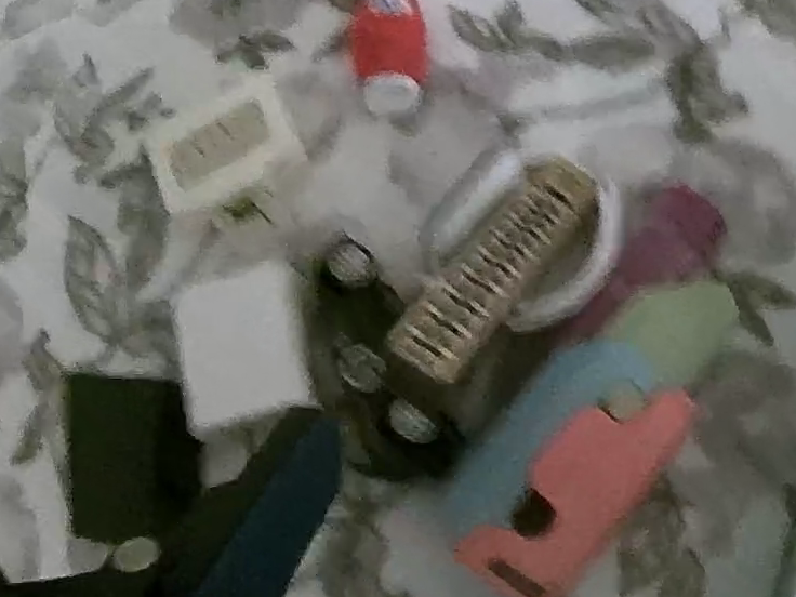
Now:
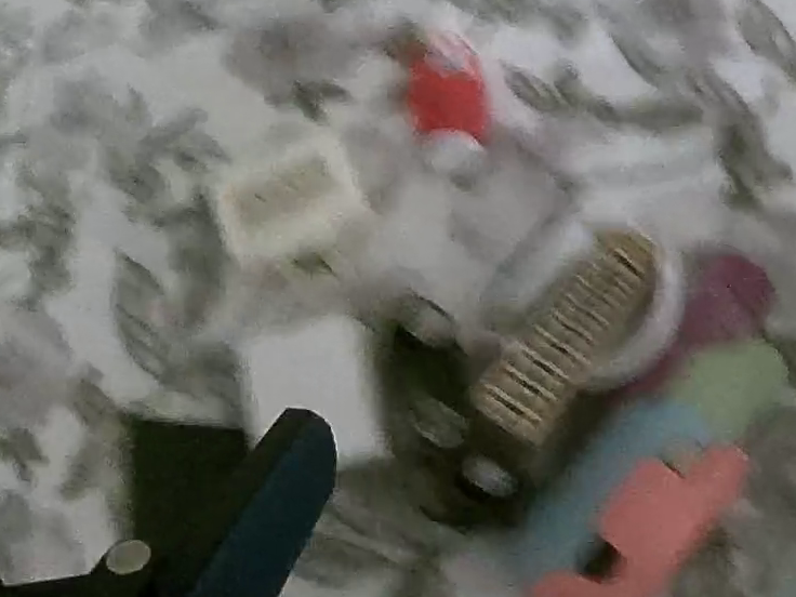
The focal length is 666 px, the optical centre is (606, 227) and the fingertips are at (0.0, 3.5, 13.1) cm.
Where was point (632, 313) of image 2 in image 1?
[565, 248]
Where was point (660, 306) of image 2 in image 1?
[599, 243]
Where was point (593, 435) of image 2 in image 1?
[528, 379]
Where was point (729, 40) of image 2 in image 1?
out of view
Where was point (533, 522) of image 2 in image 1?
[463, 473]
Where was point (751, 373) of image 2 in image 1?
[700, 313]
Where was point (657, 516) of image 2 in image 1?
[596, 467]
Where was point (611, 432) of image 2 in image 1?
[547, 376]
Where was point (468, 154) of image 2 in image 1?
[405, 95]
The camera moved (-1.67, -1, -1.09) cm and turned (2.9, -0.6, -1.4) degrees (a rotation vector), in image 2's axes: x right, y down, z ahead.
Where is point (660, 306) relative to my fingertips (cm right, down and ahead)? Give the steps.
In image 1: (599, 243)
Lens distortion: small
With the camera's turn undone = (599, 243) rotated by (-2.9, 0.6, 1.4) degrees = (605, 277)
Shift in x = 605 - 660 = -55 px
Pixels from centre = 605 - 606 = -1 px
Depth = (focal length * move right - pixels from centre * move ahead) / shift = (666 * (-1.67) - (-1) * (-1.09)) / (-55) = (-1112.22 - 1.09) / (-55) = -1113.31 / (-55) = 20.2 cm
Right of the camera = (x - centre x) * depth / focal length = (660 - 606) * 20.2 / 666 = 1.6 cm
Down from the camera = (y - centre y) * depth / focal length = (306 - 227) * 20.2 / 666 = 2.4 cm
Offset = (right, down, depth) - fingertips = (1.6, 2.4, 20.2) - (0.0, 3.5, 13.1) = (1.6, -1.1, 7.1) cm
Between the fingers? no
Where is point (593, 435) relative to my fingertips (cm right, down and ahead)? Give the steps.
In image 1: (528, 379)
Lens distortion: small
With the camera's turn undone = (528, 379) rotated by (-2.9, 0.6, 1.4) degrees = (530, 413)
Shift in x = 530 - 593 = -63 px
Pixels from centre = 530 - 606 = -76 px
Depth = (focal length * move right - pixels from centre * move ahead) / shift = (666 * (-1.67) - (-76) * (-1.09)) / (-63) = (-1112.22 - 82.84) / (-63) = -1195.06 / (-63) = 19.0 cm
Right of the camera: about -0.4 cm
Down from the camera: about 6.1 cm
Offset = (right, down, depth) - fingertips = (-0.4, 6.1, 19.0) - (0.0, 3.5, 13.1) = (-0.4, 2.6, 5.9) cm
Between the fingers? no
